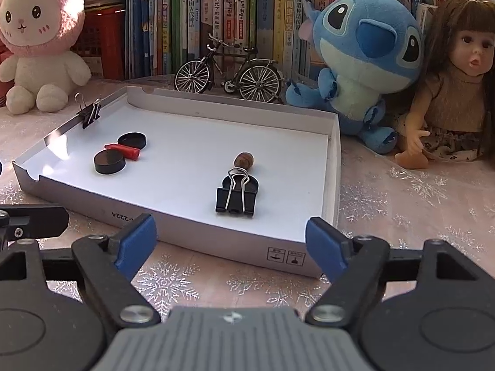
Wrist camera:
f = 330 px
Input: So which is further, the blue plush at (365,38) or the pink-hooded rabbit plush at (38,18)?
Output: When the blue plush at (365,38) and the pink-hooded rabbit plush at (38,18) are compared by camera distance, the farther is the pink-hooded rabbit plush.
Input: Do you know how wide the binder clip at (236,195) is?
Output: The binder clip at (236,195) is roughly 3 centimeters across.
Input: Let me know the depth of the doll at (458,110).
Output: By my estimate, the doll at (458,110) is 35 centimeters from the camera.
